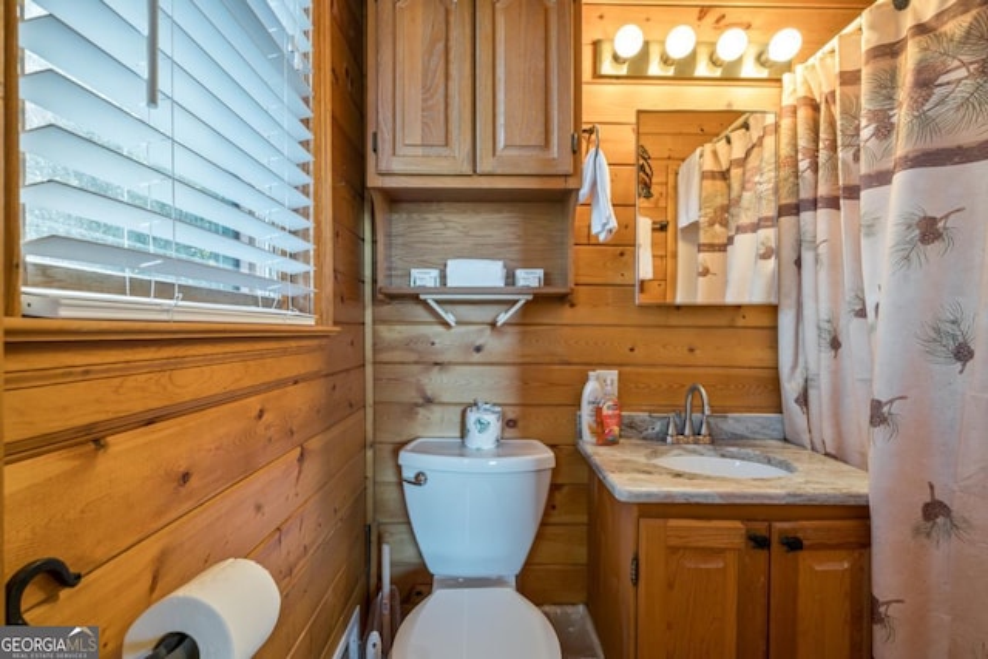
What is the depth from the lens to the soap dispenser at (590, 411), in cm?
156.1
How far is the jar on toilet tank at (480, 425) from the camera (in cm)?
151.9
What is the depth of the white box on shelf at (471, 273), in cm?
148.7
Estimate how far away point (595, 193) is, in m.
1.40
